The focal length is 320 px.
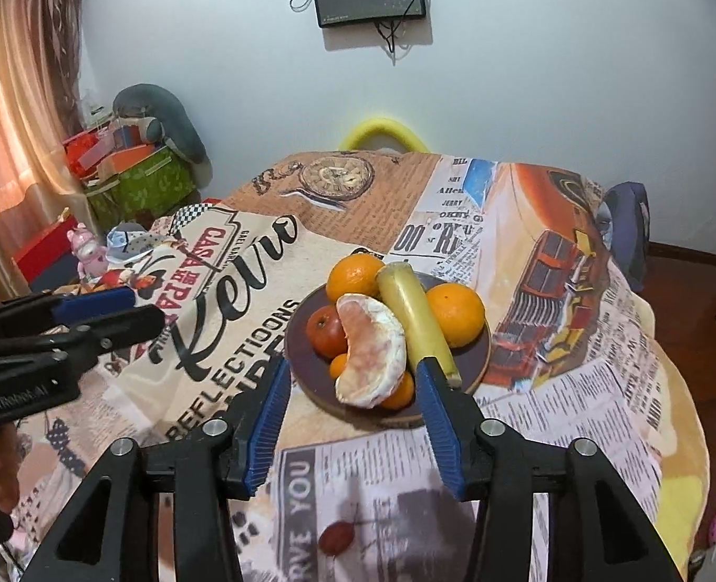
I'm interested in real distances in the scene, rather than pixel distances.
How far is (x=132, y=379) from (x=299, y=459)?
0.665ft

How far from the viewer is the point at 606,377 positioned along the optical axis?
0.761 ft

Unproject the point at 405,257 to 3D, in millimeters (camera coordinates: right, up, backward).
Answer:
(61, 43, -414)

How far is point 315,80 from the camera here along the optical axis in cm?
110.5

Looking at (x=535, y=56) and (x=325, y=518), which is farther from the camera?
(x=535, y=56)

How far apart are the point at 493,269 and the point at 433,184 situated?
0.740 feet

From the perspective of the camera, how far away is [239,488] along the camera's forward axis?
2.38 inches

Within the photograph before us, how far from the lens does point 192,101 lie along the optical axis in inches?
48.49

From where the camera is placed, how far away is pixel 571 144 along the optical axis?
3.311 ft

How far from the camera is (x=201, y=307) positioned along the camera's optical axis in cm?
34.7

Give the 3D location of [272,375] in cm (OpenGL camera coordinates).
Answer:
(-2.8, -2.8, -10.1)

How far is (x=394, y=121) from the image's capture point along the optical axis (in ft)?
3.802

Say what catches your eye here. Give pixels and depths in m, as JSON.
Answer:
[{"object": "plate", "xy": [470, 364], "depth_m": 0.271}]

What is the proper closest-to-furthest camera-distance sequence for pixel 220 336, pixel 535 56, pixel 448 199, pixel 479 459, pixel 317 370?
pixel 479 459 → pixel 317 370 → pixel 220 336 → pixel 448 199 → pixel 535 56

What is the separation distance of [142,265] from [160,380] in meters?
0.198

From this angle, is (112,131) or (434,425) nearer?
(434,425)

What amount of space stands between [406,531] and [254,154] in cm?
154.5

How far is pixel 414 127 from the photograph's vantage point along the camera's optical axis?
1163mm
